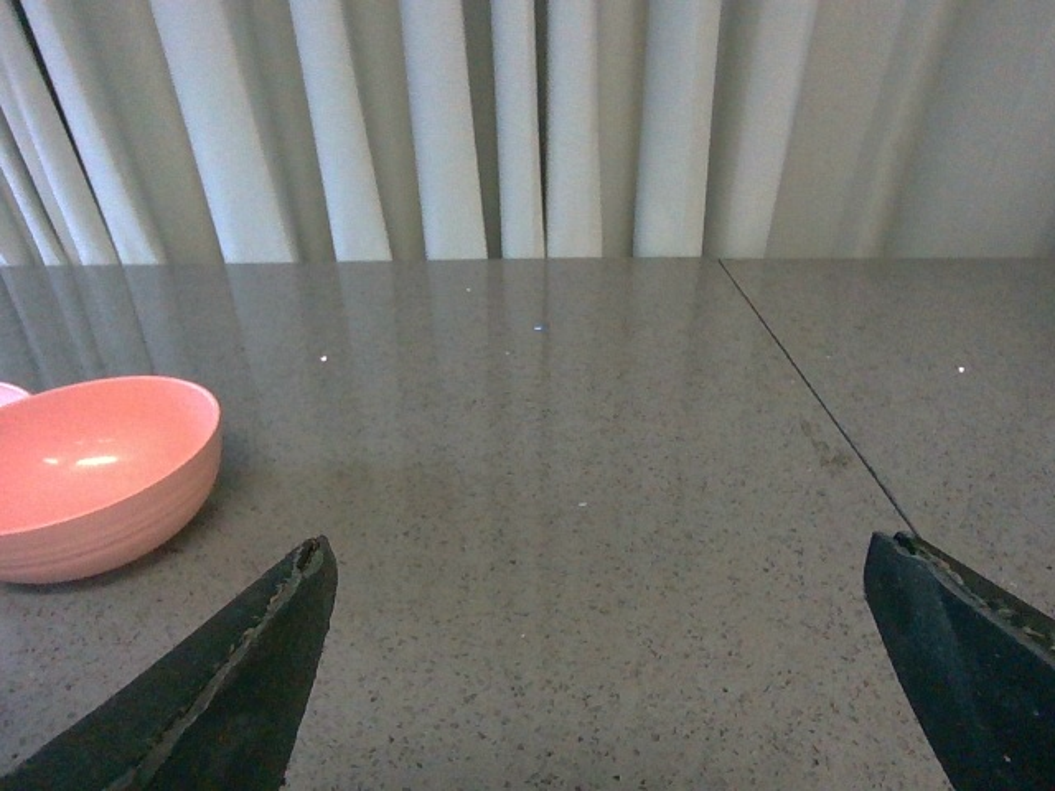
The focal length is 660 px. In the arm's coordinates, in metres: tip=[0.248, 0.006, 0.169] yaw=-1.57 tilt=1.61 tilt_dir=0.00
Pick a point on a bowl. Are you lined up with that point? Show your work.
Bowl: pixel (99, 470)
Going straight down, the gripper lands: below the image
Offset right in the image ≈ -0.262 m
Offset up in the image ≈ 0.238 m
Image right, in the arm's axes = (cos(yaw), sin(yaw)) = (cos(-1.57), sin(-1.57)) = (0.001, -1.000)
Image up, in the arm's axes = (-sin(yaw), cos(yaw)) = (1.000, 0.001)
Move = offset right × image right + offset up × image up = -0.262 × (0.001, -1.000) + 0.238 × (1.000, 0.001) = (0.238, 0.262) m
New position = tip + move = (0.248, 0.006) + (0.238, 0.262) = (0.486, 0.268) m
Distance to move = √(0.238² + 0.262²) = 0.354 m
Lined up (within 0.02 m)? 0.354 ≥ 0.02, so no
